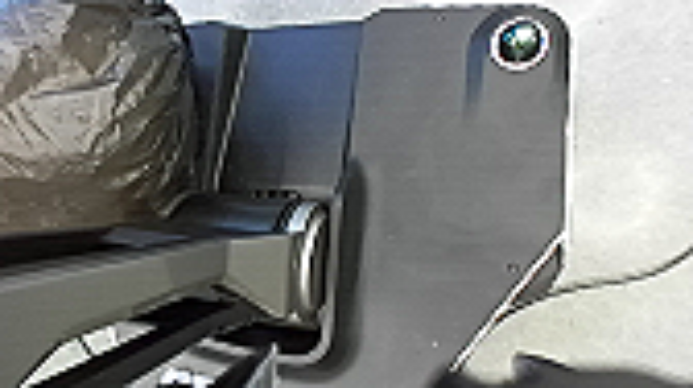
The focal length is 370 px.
Operator: How much distance lies between the spot at x=35, y=220 and the bag @ x=92, y=113, point to point?
[A] 31.2 centimetres
[B] 9.6 centimetres
[C] 17.3 centimetres
[D] 56.2 centimetres
Robot: [B]
Operator: How much is the distance from the spot at x=121, y=311 to the spot at x=39, y=216?
[A] 11.3 centimetres
[B] 7.6 centimetres
[C] 17.0 centimetres
Robot: [C]
Operator: How far is the spot at x=377, y=183 from the spot at x=208, y=84?
[A] 91.1 centimetres
[B] 26.2 centimetres
[C] 48.9 centimetres
Robot: [B]
